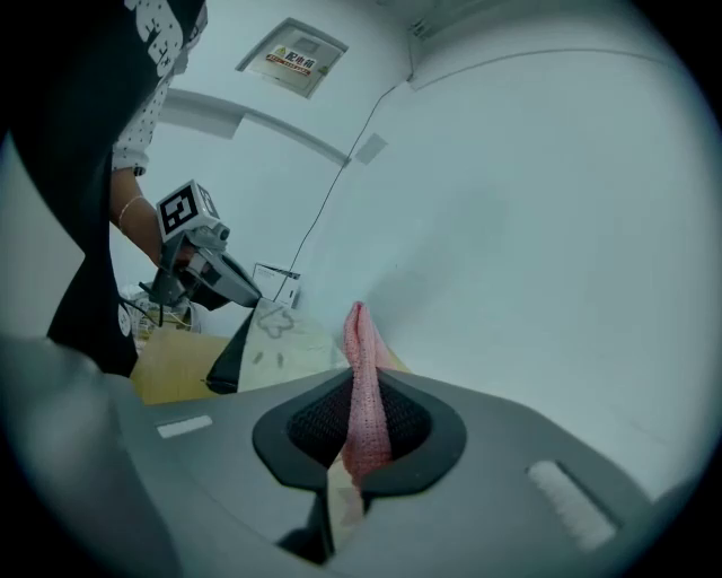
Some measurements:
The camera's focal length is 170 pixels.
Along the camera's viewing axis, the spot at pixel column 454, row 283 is 42.2 cm out.
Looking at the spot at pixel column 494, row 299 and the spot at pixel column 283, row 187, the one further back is the spot at pixel column 283, row 187.
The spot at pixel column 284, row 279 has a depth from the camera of 100.6 cm.
